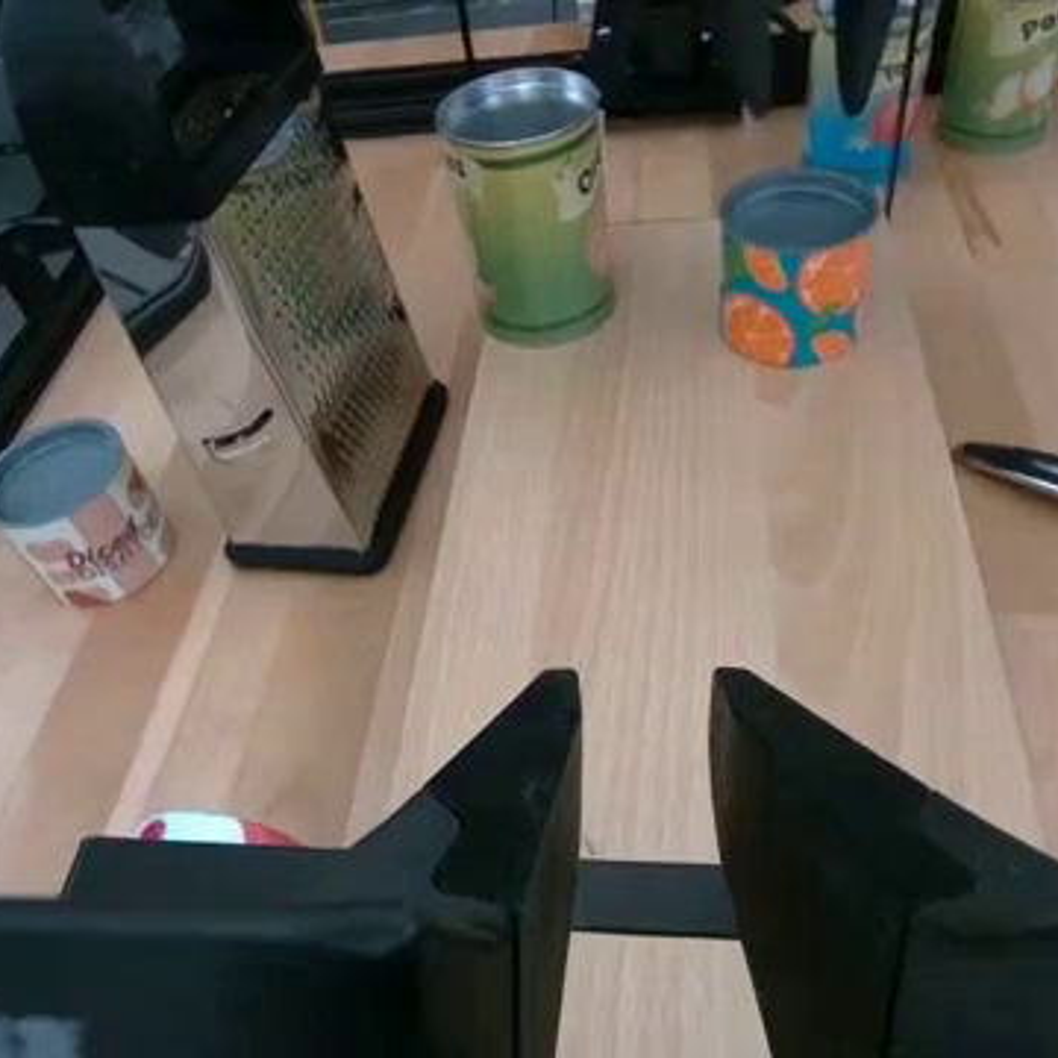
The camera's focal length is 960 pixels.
### Suppose the right side of the image were blacked out. Would the grater be hidden?
no

### Want the grater closer to the image centre? Push it from which side, right or left?
left

